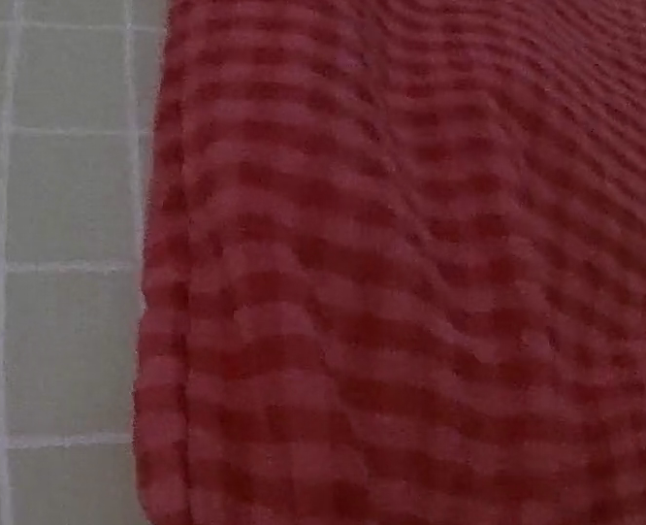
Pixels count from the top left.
**From the camera's point of view, which is nearer: the spot at column 559, row 172 or the spot at column 179, row 180?**
The spot at column 179, row 180

**From the camera's point of view, which is nearer: the spot at column 255, row 429 or the red checked cloth at column 435, row 224?**
The spot at column 255, row 429

**From the camera's point of view, which is nearer: the spot at column 212, row 172 or the spot at column 382, row 99?**
The spot at column 212, row 172

**What's the distance from my viewpoint to the spot at column 412, row 340?**
18.4 centimetres

**Estimate how far from the lens the spot at column 122, row 228 is.**
19.4 centimetres

**Please compute the straight-line distance between the red checked cloth at column 435, row 224 and the spot at column 412, row 340.**
5.1 centimetres

**How far do you reckon the spot at column 212, row 172 is from the spot at column 559, row 172?**
12.8 centimetres

